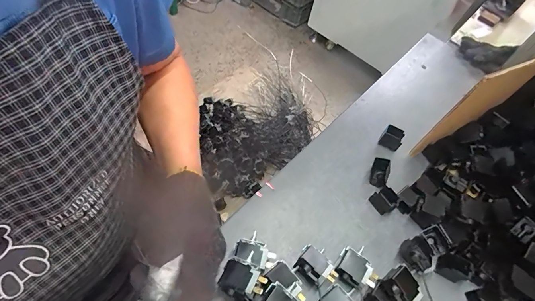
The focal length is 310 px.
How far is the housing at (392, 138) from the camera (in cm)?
59.8
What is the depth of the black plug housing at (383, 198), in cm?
52.7
